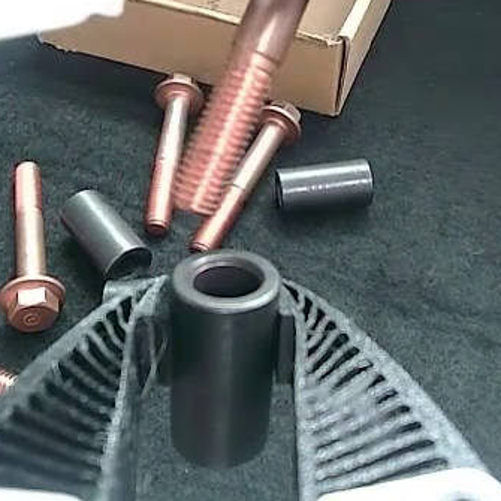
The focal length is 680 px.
Quick check: width of the held sleeve near (223, 359)? Round it.
2 cm
Please tell me how long the held sleeve near (223, 359) is. Round it.
4 cm
